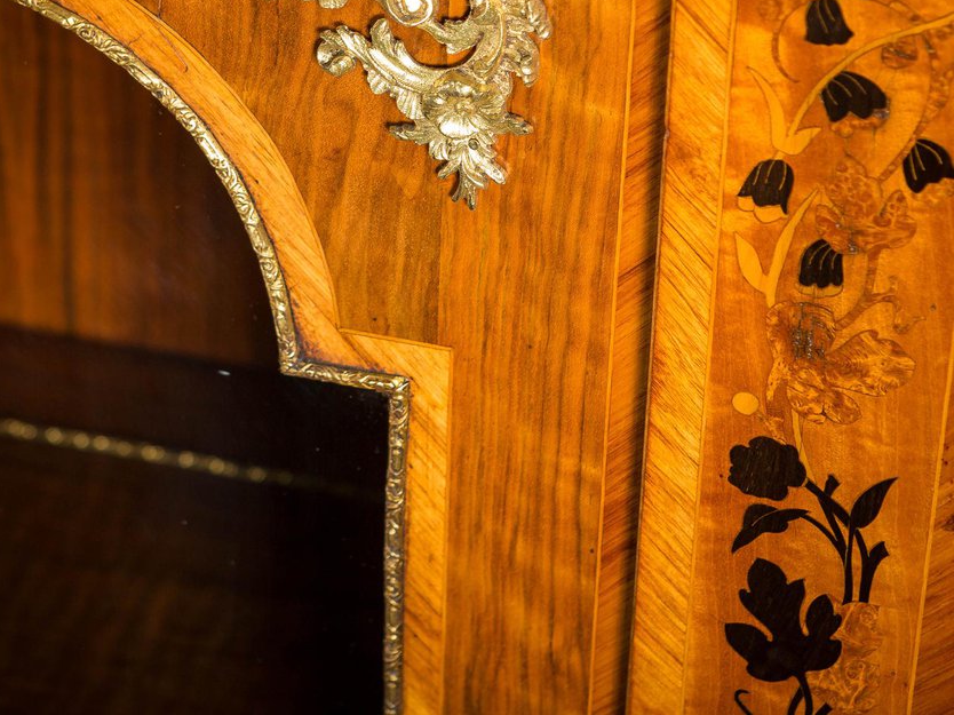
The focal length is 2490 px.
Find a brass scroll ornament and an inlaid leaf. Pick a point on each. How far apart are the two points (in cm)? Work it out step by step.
Brass scroll ornament: pixel (410, 1), depth ≈ 75.3 cm
Inlaid leaf: pixel (765, 522), depth ≈ 78.3 cm
Gap across the image ≈ 19.7 cm
Depth gap = 78.3 − 75.3 = 3.0 cm
Straight-line distance = √(gap across the image² + depth gap²) = √(19.7² + 3.0²) = 19.9 cm
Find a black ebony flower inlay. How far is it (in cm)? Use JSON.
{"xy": [784, 628], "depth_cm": 79.5}
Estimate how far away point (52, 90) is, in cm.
101.0
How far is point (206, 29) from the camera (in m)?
0.787
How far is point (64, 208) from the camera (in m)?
1.035
